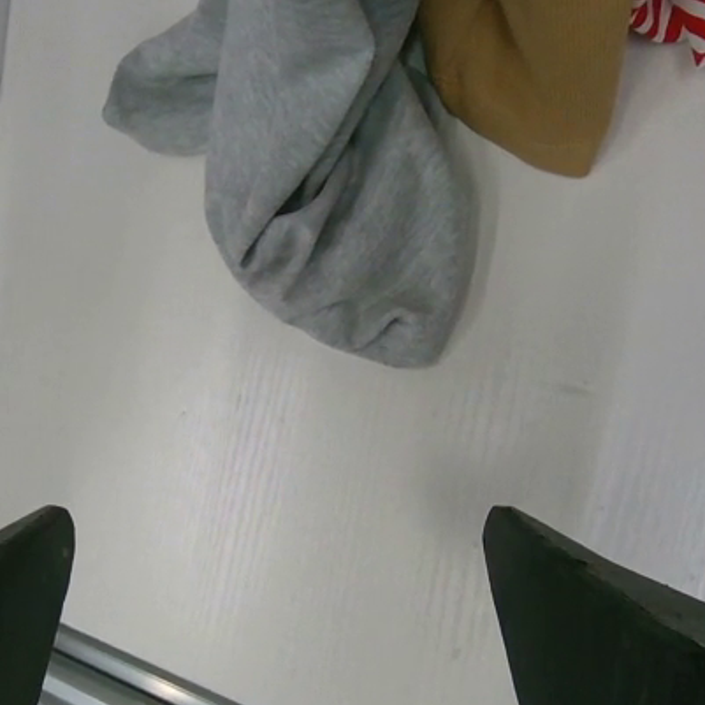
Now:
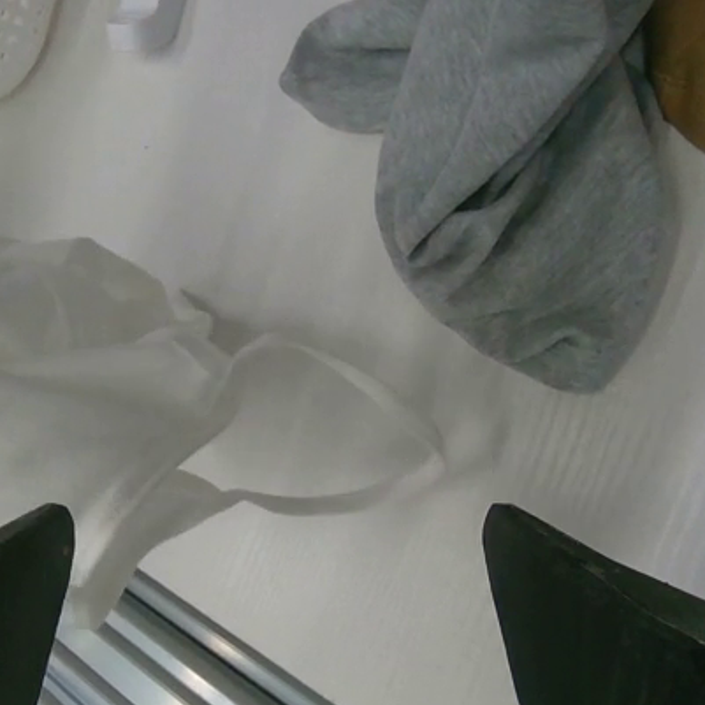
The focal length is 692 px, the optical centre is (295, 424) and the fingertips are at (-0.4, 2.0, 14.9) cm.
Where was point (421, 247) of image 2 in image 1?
[250, 253]
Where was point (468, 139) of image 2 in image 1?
[274, 148]
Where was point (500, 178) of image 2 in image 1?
[312, 181]
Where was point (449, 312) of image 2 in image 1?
[287, 310]
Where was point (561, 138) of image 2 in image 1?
[363, 139]
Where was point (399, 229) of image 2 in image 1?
[229, 239]
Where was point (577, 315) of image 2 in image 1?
[402, 297]
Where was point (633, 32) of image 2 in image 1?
[406, 40]
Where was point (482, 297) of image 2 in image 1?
[315, 293]
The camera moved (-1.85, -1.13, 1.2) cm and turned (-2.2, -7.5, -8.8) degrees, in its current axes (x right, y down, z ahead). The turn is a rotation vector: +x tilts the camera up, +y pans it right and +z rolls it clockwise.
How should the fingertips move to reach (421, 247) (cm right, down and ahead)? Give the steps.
In image 1: (250, 253)
Lens distortion: small
With the camera's turn undone = (250, 253) rotated by (2.2, 7.5, 8.8) degrees = (370, 226)
Parallax in x = 370 - 421 = -51 px
Pixels from centre = 370 - 295 = 75 px
Depth = (focal length * move right - pixels from centre * move ahead) / parallax = (692 * (-1.85) - 75 * 1.2) / (-51) = (-1280.2 - 90) / (-51) = -1370.2 / (-51) = 26.9 cm
Right of the camera = (x - centre x) * depth / focal length = (421 - 295) * 26.9 / 692 = 4.9 cm
Down from the camera = (y - centre y) * depth / focal length = (247 - 424) * 26.9 / 692 = -6.9 cm
Offset = (right, down, depth) - fingertips = (4.9, -6.9, 26.9) - (-0.4, 2.0, 14.9) = (5.3, -8.9, 12.0) cm
Is that point where the fingertips would close? no
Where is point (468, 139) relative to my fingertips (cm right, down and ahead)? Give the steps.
In image 1: (274, 148)
Lens distortion: small
With the camera's turn undone = (274, 148) rotated by (2.2, 7.5, 8.8) degrees = (411, 121)
Parallax in x = 411 - 468 = -57 px
Pixels from centre = 411 - 295 = 116 px
Depth = (focal length * move right - pixels from centre * move ahead) / parallax = (692 * (-1.85) - 116 * 1.2) / (-57) = (-1280.2 - 139.2) / (-57) = -1419.4 / (-57) = 24.9 cm
Right of the camera = (x - centre x) * depth / focal length = (468 - 295) * 24.9 / 692 = 6.2 cm
Down from the camera = (y - centre y) * depth / focal length = (139 - 424) * 24.9 / 692 = -10.3 cm
Offset = (right, down, depth) - fingertips = (6.2, -10.3, 24.9) - (-0.4, 2.0, 14.9) = (6.6, -12.3, 10.0) cm
Is that point where the fingertips would close? no
